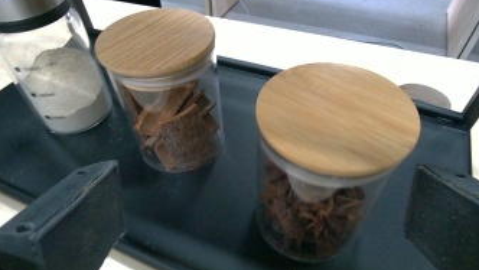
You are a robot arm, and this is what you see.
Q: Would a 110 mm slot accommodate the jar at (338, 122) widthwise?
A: Yes.
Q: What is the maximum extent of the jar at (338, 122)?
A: ~99 mm.
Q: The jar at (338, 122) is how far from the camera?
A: ~130 mm.
